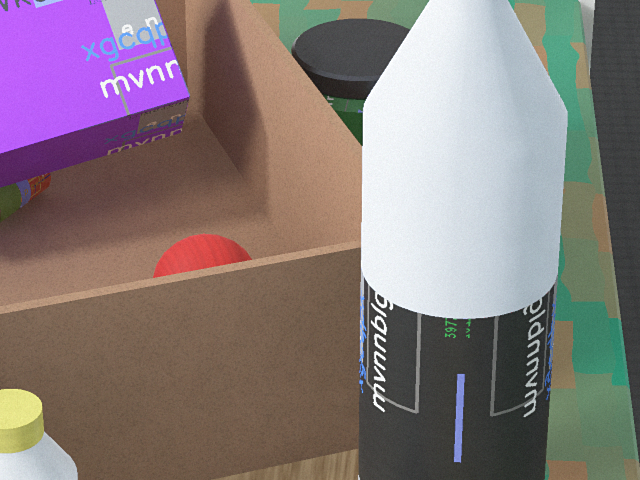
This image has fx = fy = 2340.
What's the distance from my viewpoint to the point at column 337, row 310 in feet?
3.7 feet
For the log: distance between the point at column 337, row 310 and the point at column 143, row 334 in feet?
0.3 feet
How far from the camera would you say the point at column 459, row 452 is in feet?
3.4 feet
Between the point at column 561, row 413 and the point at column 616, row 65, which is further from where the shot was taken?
the point at column 616, row 65
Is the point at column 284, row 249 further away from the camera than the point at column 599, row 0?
no
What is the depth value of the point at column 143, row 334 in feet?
3.6 feet
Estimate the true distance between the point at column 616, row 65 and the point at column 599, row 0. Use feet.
0.7 feet
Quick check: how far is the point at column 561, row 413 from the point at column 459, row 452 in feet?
0.6 feet
